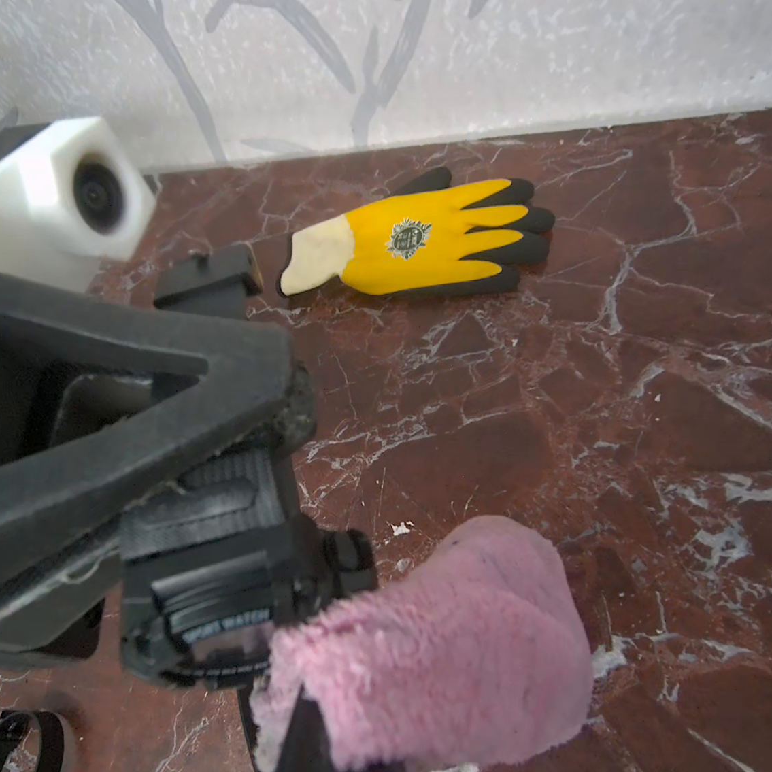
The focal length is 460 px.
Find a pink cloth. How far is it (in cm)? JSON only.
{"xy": [402, 667], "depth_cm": 7.5}
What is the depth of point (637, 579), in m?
0.272
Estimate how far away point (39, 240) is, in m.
0.137
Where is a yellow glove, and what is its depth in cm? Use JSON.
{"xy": [439, 242], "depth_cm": 40.0}
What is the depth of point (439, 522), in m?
0.320
